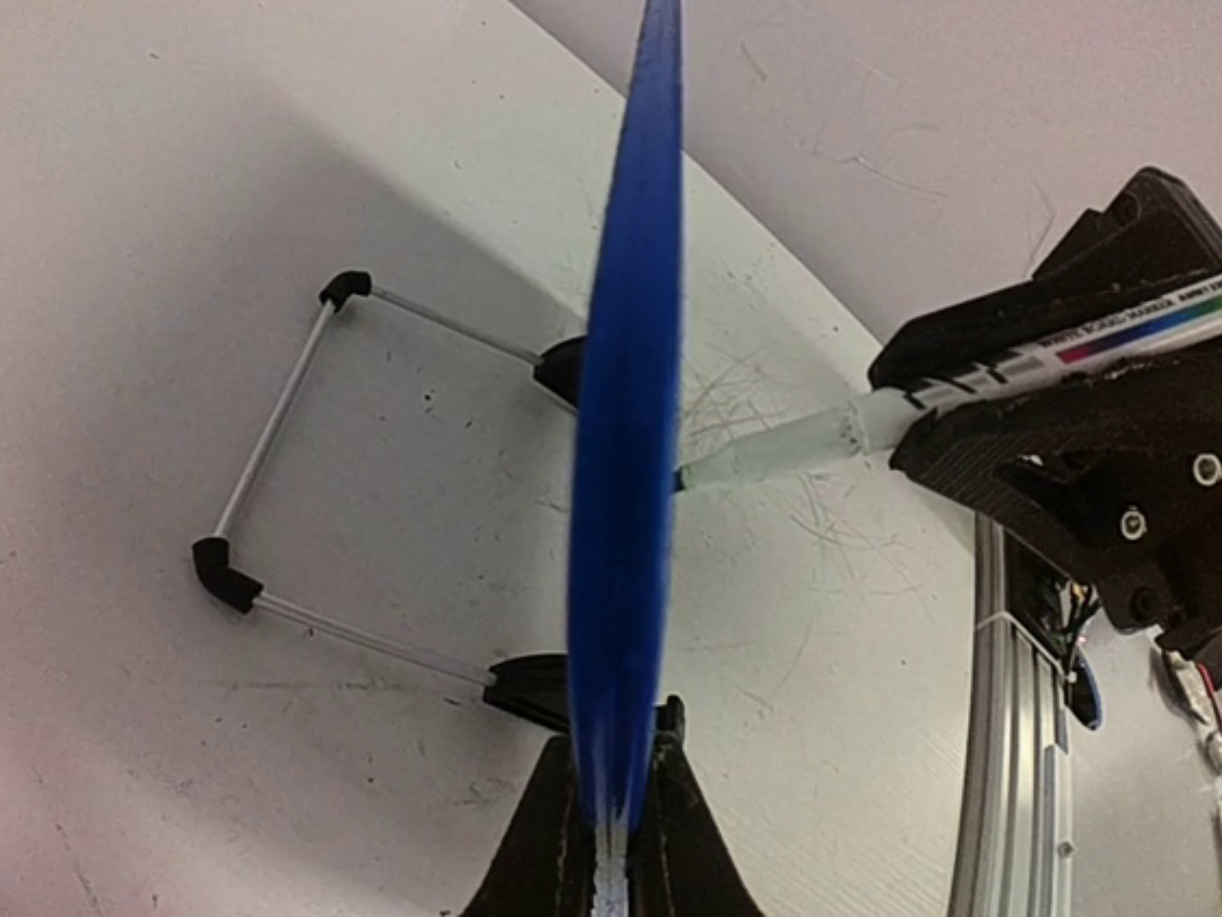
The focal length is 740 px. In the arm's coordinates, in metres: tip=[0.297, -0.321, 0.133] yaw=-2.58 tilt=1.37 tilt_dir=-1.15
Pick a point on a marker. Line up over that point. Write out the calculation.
Marker: pixel (1203, 311)
Spot straight below the gripper: (351, 876)
Gap right in the picture ~ 0.059 m
Gap up in the picture ~ 0.047 m
Picture right, in the arm's axes = (cos(yaw), sin(yaw)) = (cos(-2.58), sin(-2.58)) = (-0.846, -0.533)
Picture up, in the arm's axes = (-sin(yaw), cos(yaw)) = (0.533, -0.846)
Move = gap right * picture right + gap up * picture up = 0.059 * (-0.846, -0.533) + 0.047 * (0.533, -0.846) = (-0.025, -0.071) m
Goal = tip + move = (0.297, -0.321) + (-0.025, -0.071) = (0.272, -0.392) m
Length of the move = sqrt((-0.025)**2 + (-0.071)**2) = 0.075 m
Lined up before moving (within 0.02 m)? 0.075 >= 0.02, so no
